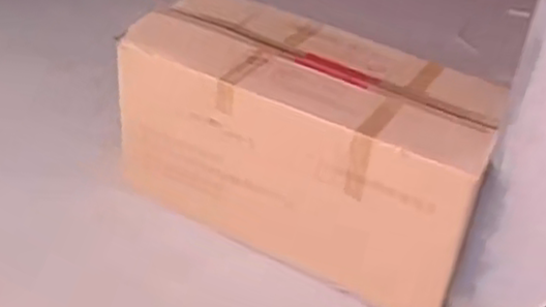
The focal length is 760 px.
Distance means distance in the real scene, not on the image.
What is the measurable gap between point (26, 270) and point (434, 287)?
98.4cm

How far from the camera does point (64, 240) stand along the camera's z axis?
191.5cm

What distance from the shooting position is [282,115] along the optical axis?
1.625m

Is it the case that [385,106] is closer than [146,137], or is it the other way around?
[385,106]

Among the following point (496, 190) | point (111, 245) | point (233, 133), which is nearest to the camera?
point (496, 190)

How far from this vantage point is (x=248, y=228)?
1861 mm

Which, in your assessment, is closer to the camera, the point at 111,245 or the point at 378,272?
the point at 378,272

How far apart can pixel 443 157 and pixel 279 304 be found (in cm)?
57.0

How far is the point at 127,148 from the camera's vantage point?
1.954 meters

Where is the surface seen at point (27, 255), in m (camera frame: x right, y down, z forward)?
(-0.611, 0.255, 1.871)

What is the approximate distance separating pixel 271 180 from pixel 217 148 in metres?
0.153

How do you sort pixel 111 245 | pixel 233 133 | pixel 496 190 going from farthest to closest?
1. pixel 111 245
2. pixel 233 133
3. pixel 496 190

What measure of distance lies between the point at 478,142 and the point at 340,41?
395 millimetres

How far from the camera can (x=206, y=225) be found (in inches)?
77.00

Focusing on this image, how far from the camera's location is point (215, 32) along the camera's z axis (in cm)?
179.9

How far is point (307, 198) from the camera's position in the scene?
1725mm

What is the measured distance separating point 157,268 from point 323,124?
672 mm

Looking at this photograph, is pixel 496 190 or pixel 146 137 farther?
pixel 146 137

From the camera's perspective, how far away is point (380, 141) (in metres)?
1.555

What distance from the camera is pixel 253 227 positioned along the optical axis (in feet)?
6.056

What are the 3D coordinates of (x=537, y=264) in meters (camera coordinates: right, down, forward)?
(0.556, 0.233, 1.624)

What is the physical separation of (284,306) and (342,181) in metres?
0.415

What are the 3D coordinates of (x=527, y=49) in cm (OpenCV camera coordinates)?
(48.9, -20.1, 147.1)
